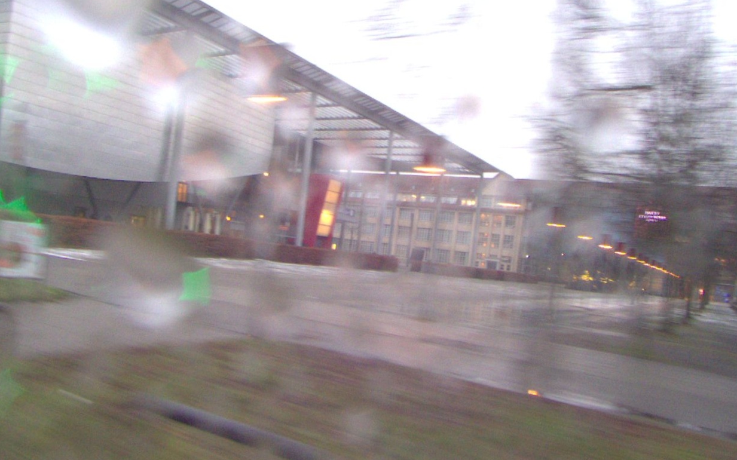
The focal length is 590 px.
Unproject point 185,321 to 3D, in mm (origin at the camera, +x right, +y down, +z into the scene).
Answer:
(-2982, 1431, 9512)

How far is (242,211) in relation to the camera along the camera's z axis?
59292 mm

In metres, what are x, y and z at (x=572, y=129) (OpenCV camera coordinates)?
(1.73, -0.81, 5.06)

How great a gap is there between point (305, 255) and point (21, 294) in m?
31.7

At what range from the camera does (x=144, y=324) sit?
28.6 feet

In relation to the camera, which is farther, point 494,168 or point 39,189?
point 39,189

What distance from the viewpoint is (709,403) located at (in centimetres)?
743

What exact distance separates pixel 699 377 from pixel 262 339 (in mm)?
6780

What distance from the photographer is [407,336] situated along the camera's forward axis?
1015 cm

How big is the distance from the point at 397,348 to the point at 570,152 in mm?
4667

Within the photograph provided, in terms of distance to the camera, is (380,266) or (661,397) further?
(380,266)

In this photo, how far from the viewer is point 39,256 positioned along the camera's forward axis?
9.44 metres

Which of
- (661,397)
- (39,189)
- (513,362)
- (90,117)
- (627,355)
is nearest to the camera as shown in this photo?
(661,397)

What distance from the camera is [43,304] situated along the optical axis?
951 cm

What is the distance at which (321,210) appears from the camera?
3111 inches

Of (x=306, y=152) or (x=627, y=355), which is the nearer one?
(x=627, y=355)

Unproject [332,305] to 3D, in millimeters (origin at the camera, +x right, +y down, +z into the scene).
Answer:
(-847, 1707, 13723)

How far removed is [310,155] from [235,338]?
50977 mm

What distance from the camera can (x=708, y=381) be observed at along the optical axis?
8990 millimetres

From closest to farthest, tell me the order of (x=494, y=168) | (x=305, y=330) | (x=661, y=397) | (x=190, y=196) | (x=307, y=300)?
(x=494, y=168) → (x=661, y=397) → (x=305, y=330) → (x=307, y=300) → (x=190, y=196)

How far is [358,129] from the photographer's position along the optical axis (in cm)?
627

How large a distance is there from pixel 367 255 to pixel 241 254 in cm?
1465

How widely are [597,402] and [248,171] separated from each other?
48.6m
